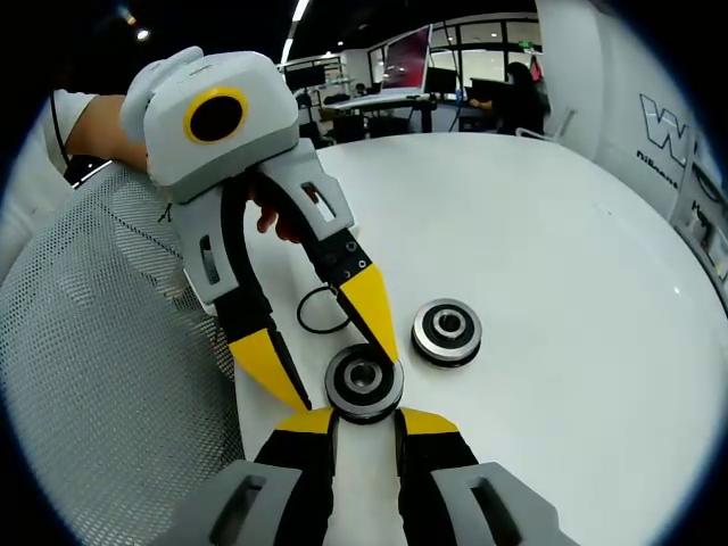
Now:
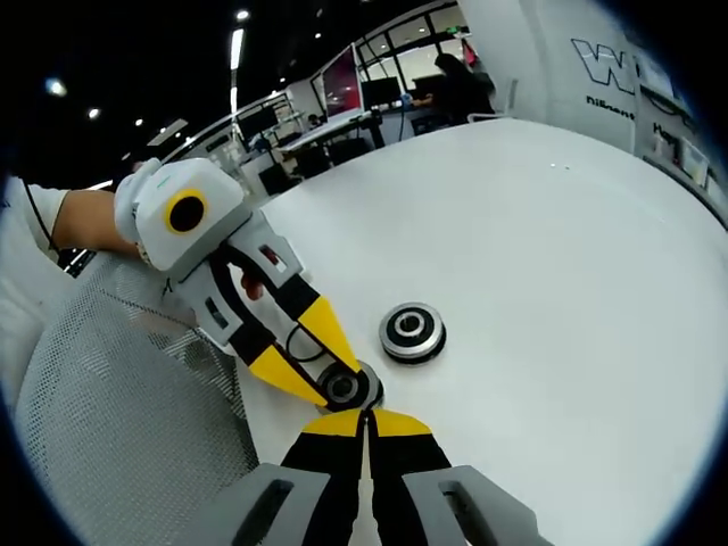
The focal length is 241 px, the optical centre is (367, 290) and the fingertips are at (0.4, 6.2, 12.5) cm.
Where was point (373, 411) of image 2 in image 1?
[400, 409]
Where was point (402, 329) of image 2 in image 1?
[440, 326]
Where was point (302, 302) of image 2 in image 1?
[347, 265]
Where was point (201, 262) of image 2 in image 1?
[214, 186]
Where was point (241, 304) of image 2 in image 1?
[245, 257]
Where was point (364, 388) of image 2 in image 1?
[387, 382]
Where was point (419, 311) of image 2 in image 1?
[461, 311]
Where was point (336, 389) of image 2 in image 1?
[355, 376]
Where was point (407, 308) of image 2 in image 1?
[450, 305]
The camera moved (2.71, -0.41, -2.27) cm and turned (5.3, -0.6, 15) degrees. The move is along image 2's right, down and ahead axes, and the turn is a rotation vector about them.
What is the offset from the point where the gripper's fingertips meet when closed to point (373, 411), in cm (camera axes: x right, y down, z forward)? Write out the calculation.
In image 1: (400, 409)
Lens distortion: too large to triangulate
Estimated depth: about 10.2 cm
Right of the camera: about 0.3 cm
Down from the camera: about 5.6 cm
From the fingertips = (right, down, depth) - fingertips = (0.3, 5.6, 10.2) - (0.4, 6.2, 12.5) = (-0.1, -0.6, -2.3) cm
Would closing now pinch that exact spot? yes
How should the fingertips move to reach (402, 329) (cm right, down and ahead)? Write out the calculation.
In image 1: (440, 326)
Lens distortion: small
Corrected for the turn = (440, 326) rotated by (-5.3, 0.6, -15) degrees = (454, 328)
Parallax in x = 454 - 402 = 52 px
Pixels from centre = 454 - 367 = 87 px
Depth = (focal length * move right - pixels from centre * move ahead) / parallax = (241 * 2.71 - 87 * (-2.27)) / 52 = (653.11 - (-197.49)) / 52 = 850.6 / 52 = 16.4 cm
Right of the camera = (x - centre x) * depth / focal length = (402 - 367) * 16.4 / 241 = 2.4 cm
Down from the camera = (y - centre y) * depth / focal length = (329 - 290) * 16.4 / 241 = 2.7 cm
From the fingertips = (right, down, depth) - fingertips = (2.4, 2.7, 16.4) - (0.4, 6.2, 12.5) = (2.0, -3.5, 3.9) cm
Would closing now pinch that exact spot? no
